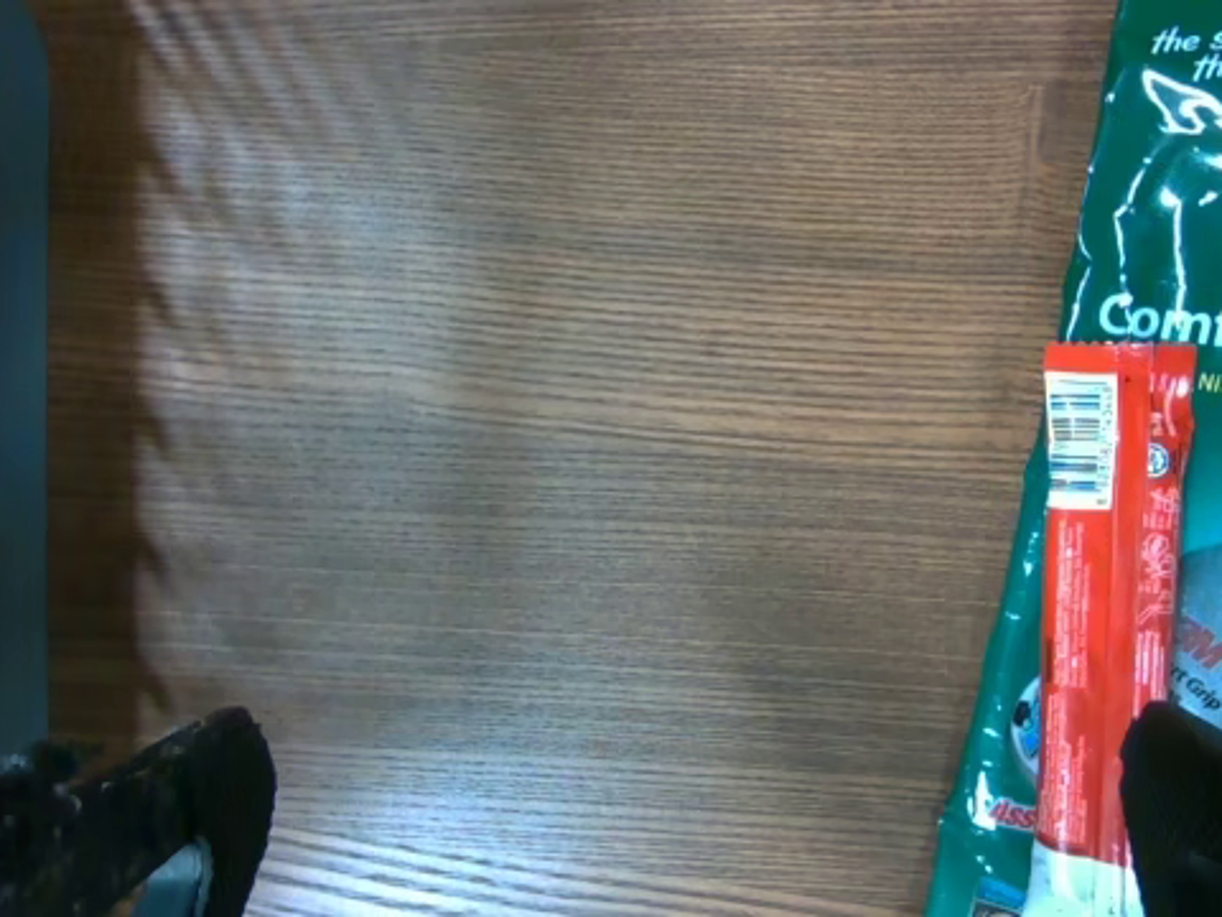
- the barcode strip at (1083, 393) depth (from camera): 19cm
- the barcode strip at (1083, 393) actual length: 3cm
